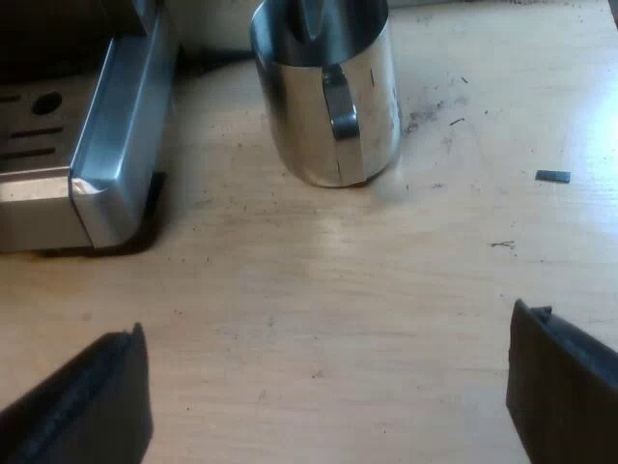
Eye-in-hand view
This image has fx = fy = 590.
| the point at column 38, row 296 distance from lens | 13.7 inches |
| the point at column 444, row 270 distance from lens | 12.4 inches |
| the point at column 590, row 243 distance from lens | 12.2 inches |
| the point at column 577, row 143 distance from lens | 13.7 inches |
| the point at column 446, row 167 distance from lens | 13.9 inches |
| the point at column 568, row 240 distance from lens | 12.3 inches |
